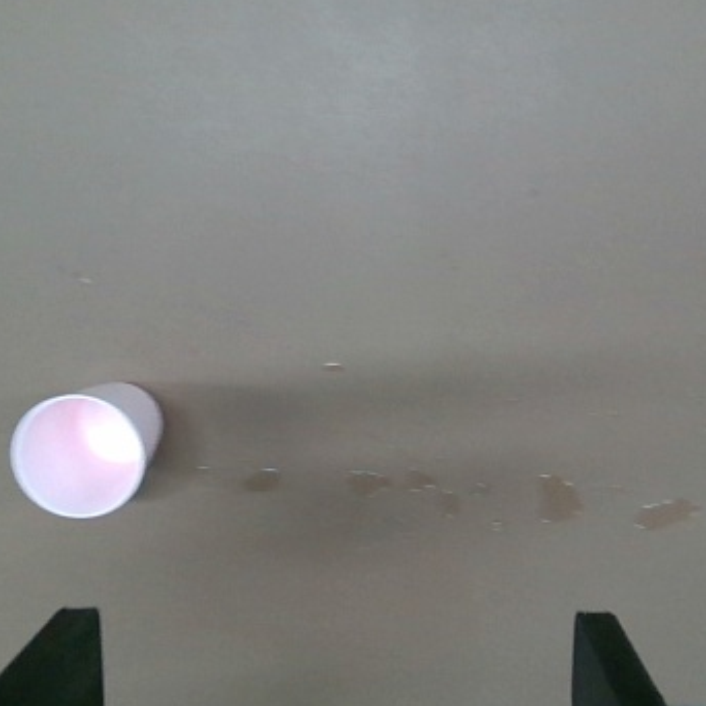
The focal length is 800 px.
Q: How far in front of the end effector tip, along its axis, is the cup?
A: 36.9cm
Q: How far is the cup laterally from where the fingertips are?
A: 20.0cm left
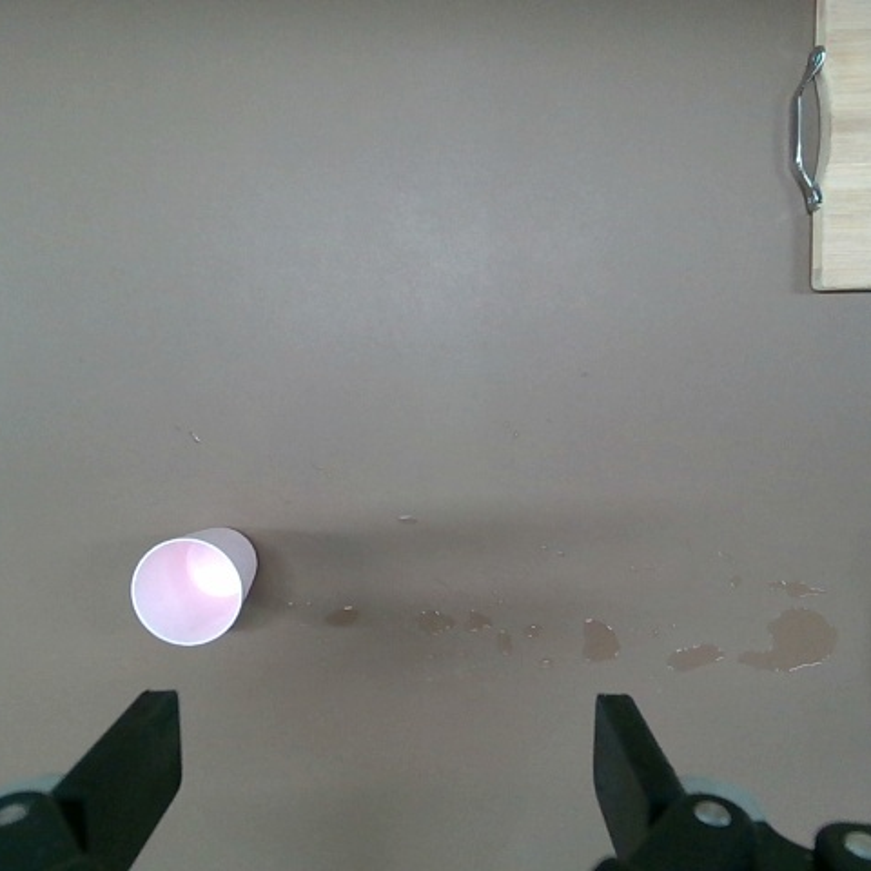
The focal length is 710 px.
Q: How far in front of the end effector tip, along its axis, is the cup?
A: 38.7cm
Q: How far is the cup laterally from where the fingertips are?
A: 18.2cm left
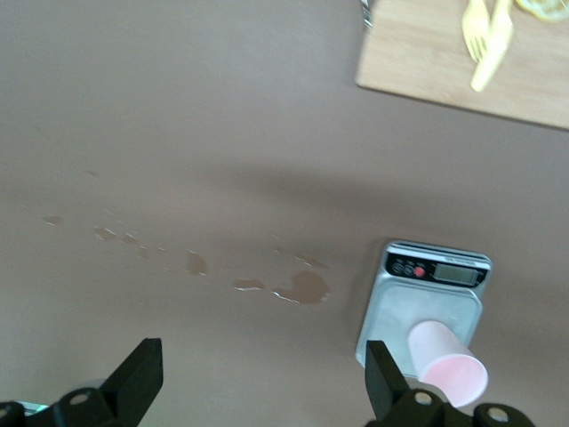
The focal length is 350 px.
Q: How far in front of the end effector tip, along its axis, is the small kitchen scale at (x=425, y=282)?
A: 29.6cm
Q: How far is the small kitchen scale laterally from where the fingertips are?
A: 19.6cm right
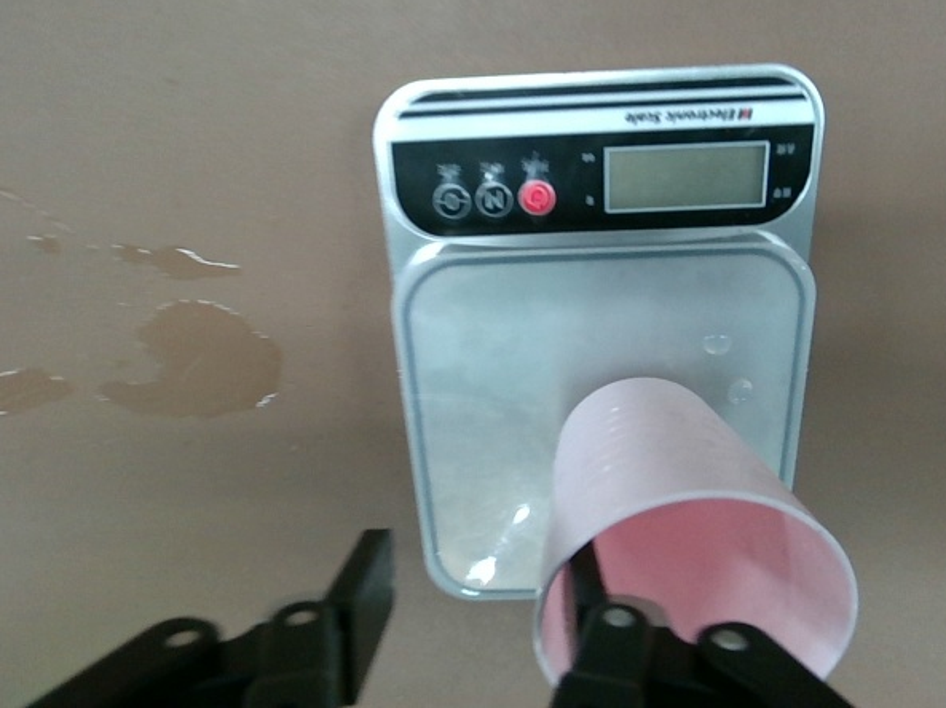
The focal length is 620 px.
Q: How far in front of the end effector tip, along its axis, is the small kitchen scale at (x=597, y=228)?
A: 5.8cm
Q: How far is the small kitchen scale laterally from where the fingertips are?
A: 3.9cm right
